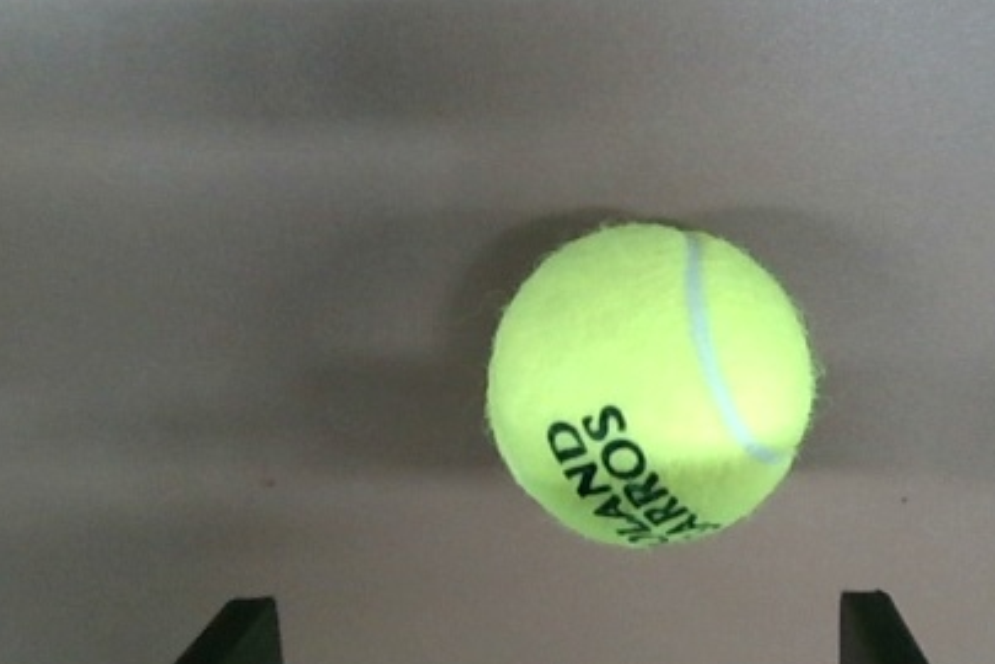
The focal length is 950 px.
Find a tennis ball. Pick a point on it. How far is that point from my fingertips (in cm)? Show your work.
Where the fingertips would meet: pixel (561, 618), depth ≈ 16.4 cm
Tennis ball: pixel (649, 367), depth ≈ 17.7 cm
Ahead = object depth − fingertip depth = 17.7 − 16.4 = 1.3 cm
Right of the fingertips ≈ 1.5 cm
Down from the fingertips ≈ -4.2 cm
Straight-line distance = √(ahead² + right² + down²) = √(1.3² + 1.5² + (-4.2)²) = 4.6 cm
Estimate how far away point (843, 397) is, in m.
0.240
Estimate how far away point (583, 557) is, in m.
0.257
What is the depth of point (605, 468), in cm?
18.0
